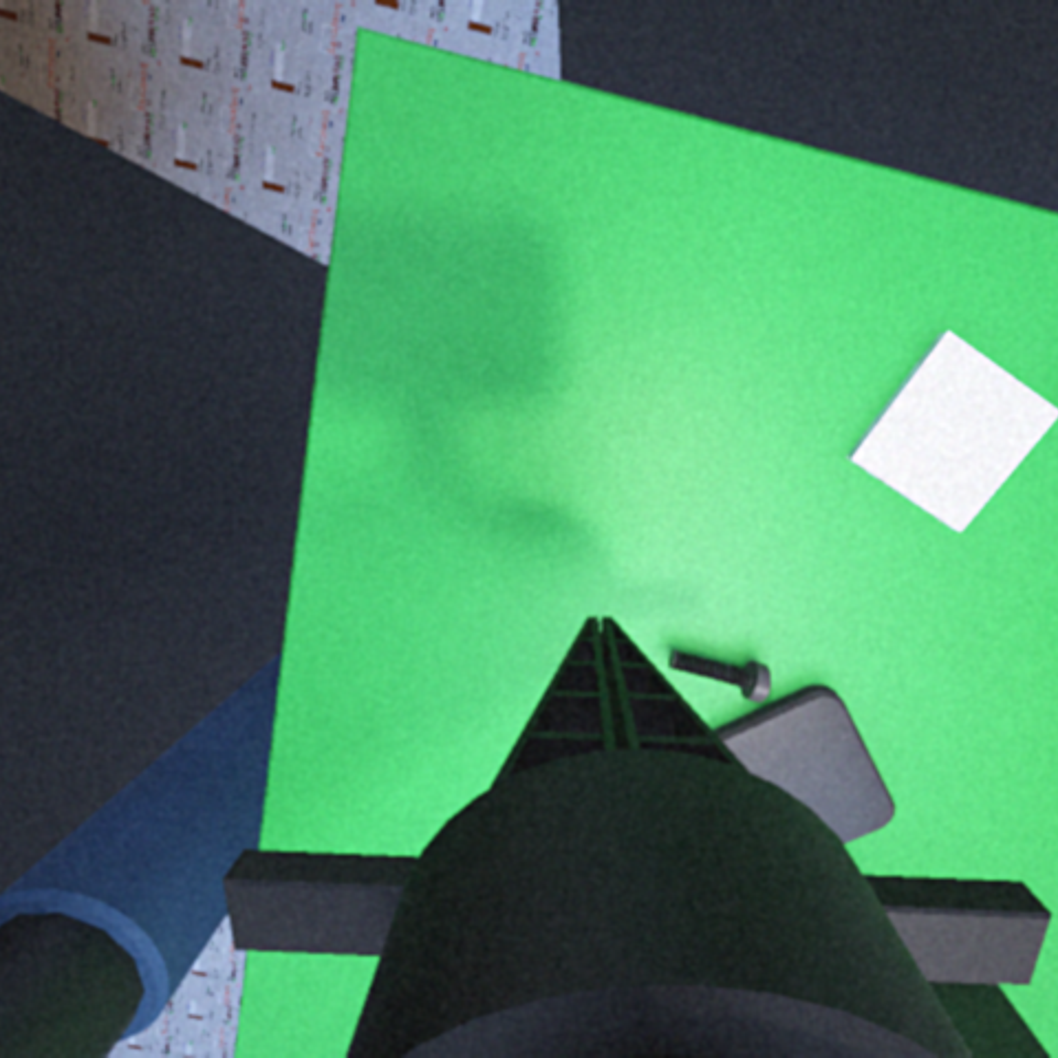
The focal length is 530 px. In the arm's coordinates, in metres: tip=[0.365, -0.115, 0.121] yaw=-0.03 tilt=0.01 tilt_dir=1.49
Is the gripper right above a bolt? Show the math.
Bolt: pixel (739, 675)
Spot straight below the gripper: (594, 588)
Error right in the image: about 0.057 m
Error up in the image: about -0.029 m
Image right, in the arm's axes = (cos(yaw), sin(yaw)) = (cos(-0.03), sin(-0.03)) = (1.000, -0.030)
Image up, in the arm's axes = (-sin(yaw), cos(yaw)) = (0.030, 1.000)
Move = error right * image right + error up * image up = 0.057 * (1.000, -0.030) + (-0.029) * (0.030, 1.000) = (0.056, -0.031) m
Goal = tip + move = (0.365, -0.115) + (0.056, -0.031) = (0.421, -0.146) m
Distance to move = sqrt(0.056^2 + (-0.031)^2) = 0.064 m
Lined up (within 0.02 m)? 0.064 >= 0.02, so no
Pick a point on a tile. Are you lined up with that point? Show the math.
Tile: pixel (953, 430)
Spot straight below the gripper: (594, 588)
Error right in the image: about 0.122 m
Error up in the image: about 0.065 m
Image right, in the arm's axes = (cos(yaw), sin(yaw)) = (cos(-0.03), sin(-0.03)) = (1.000, -0.030)
Image up, in the arm's axes = (-sin(yaw), cos(yaw)) = (0.030, 1.000)
Move = error right * image right + error up * image up = 0.122 * (1.000, -0.030) + 0.065 * (0.030, 1.000) = (0.124, 0.061) m
Goal = tip + move = (0.365, -0.115) + (0.124, 0.061) = (0.489, -0.054) m
Distance to move = sqrt(0.124^2 + 0.061^2) = 0.138 m
Lined up (within 0.02 m)? 0.138 >= 0.02, so no
